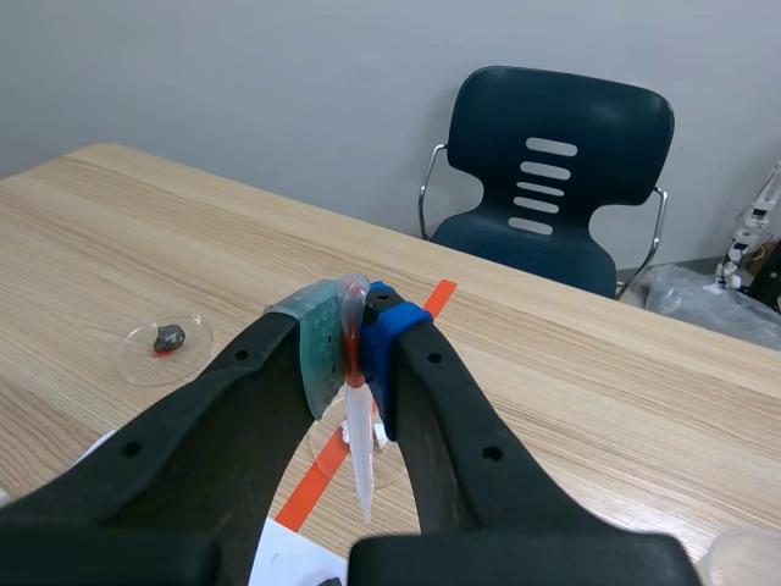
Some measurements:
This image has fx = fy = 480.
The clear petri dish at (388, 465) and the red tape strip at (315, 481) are 2 in apart.
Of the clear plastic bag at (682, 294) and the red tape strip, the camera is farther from the clear plastic bag.
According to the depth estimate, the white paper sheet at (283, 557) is 13 in from the camera.
